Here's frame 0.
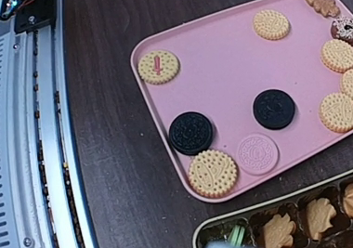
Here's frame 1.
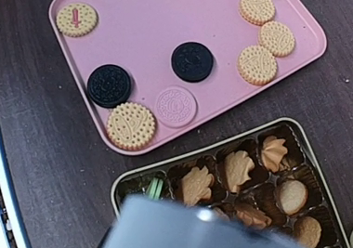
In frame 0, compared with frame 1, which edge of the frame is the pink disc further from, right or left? left
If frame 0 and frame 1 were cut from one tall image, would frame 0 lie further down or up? up
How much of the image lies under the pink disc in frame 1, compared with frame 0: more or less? more
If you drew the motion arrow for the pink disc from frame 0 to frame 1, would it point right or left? left
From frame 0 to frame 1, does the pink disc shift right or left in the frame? left
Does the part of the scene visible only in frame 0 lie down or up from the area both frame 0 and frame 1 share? up
